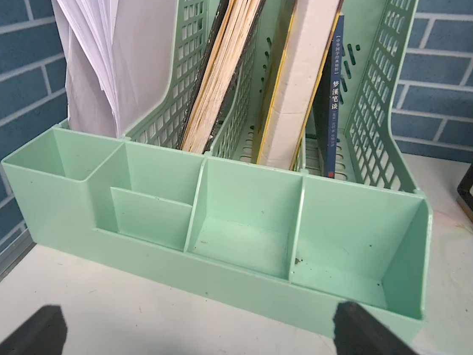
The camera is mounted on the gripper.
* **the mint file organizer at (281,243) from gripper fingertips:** 170 mm.
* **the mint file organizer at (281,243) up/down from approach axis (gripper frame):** 94 mm down.
